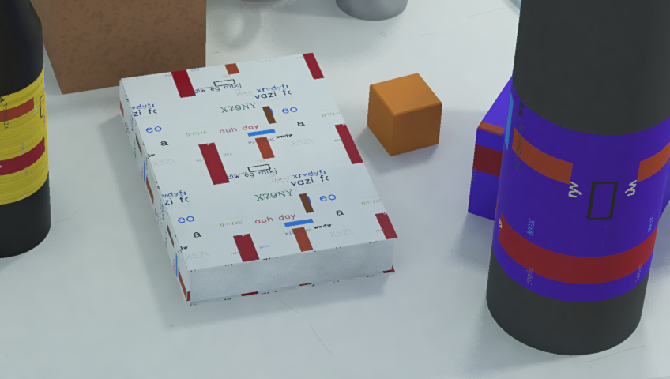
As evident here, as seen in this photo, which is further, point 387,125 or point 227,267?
point 387,125

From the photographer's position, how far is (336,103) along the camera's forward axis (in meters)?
1.36

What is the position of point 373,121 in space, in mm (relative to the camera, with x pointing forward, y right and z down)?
(1377, 23, -41)

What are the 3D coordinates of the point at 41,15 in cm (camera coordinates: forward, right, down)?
(142.5, -18.4, -10.9)

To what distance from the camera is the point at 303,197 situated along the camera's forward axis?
1.29 meters

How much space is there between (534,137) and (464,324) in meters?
0.14

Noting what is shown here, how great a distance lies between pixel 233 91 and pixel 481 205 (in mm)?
167

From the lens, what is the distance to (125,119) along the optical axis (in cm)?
137.2

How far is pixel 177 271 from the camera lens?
1.27m

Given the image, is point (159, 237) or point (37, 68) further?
point (159, 237)

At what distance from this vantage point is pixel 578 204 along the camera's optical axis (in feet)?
3.85

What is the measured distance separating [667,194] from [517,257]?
155 mm

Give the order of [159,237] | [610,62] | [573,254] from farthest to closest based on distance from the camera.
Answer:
[159,237] → [573,254] → [610,62]

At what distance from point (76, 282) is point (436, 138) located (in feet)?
0.80

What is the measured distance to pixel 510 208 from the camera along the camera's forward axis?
120.6 cm

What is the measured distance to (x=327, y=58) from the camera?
1.44 m

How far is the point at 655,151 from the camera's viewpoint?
3.821ft
